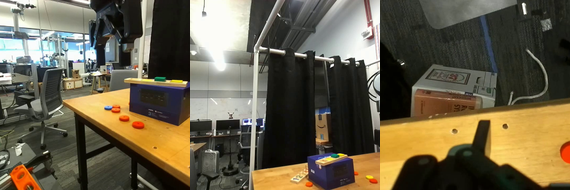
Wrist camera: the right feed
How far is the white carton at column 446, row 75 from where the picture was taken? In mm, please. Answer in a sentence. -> Relative to the camera, the white carton at column 446, row 75 sits at a depth of 1194 mm.
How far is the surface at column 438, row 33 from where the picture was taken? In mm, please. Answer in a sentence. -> Relative to the camera, the surface at column 438, row 33 sits at a depth of 1279 mm.
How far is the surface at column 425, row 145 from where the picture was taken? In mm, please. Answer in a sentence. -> Relative to the camera, the surface at column 425, row 145 sits at a depth of 419 mm.
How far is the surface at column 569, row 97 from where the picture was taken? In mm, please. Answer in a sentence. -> Relative to the camera, the surface at column 569, row 97 sits at a depth of 1308 mm.
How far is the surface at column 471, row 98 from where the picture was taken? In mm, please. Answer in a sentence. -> Relative to the camera, the surface at column 471, row 98 sits at a depth of 1022 mm.
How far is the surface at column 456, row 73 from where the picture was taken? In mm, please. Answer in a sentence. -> Relative to the camera, the surface at column 456, row 73 sits at a depth of 1230 mm.
